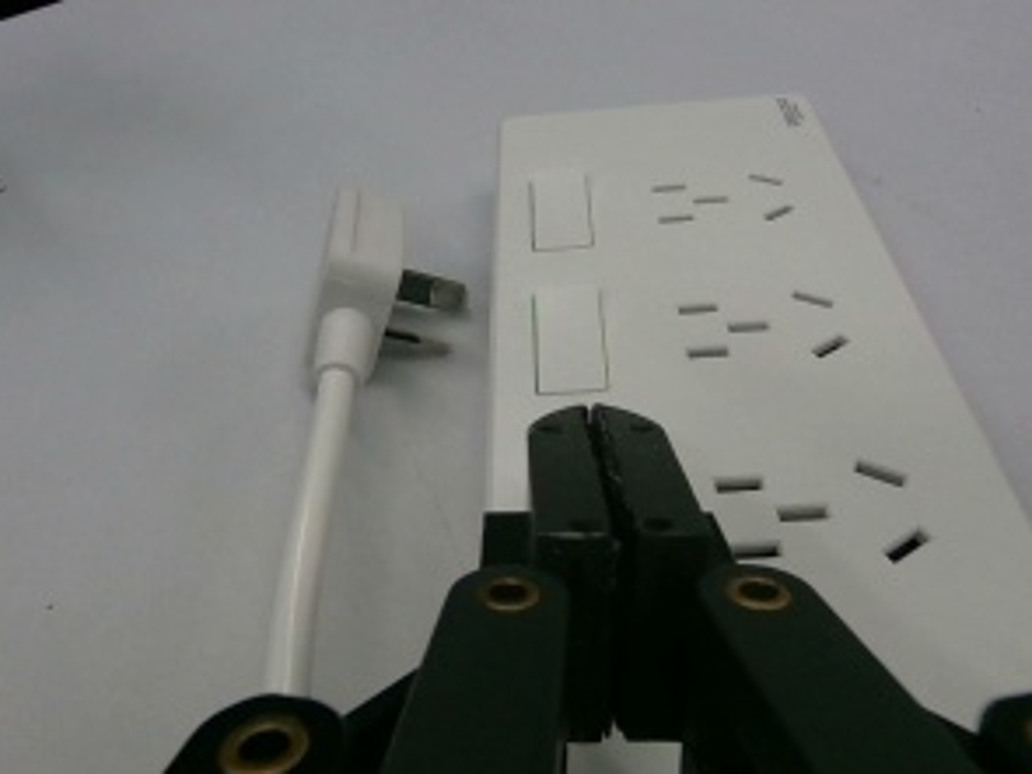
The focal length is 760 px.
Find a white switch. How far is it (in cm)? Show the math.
Location: (557, 183)
Opposite edges: (534, 211), (590, 207)
Size in pixels = sqrt((590 - 534)^2 + (211 - 207)^2) = 56 px
True size ≈ 1.3 cm
Distance = focal length * true size / size in pixels = 760 * 1.3 / 56 = 17.6 cm
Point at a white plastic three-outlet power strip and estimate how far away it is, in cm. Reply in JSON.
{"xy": [701, 302], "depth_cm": 15.5}
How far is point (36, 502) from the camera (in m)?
0.169
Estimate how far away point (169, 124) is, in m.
0.281
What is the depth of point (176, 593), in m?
0.150
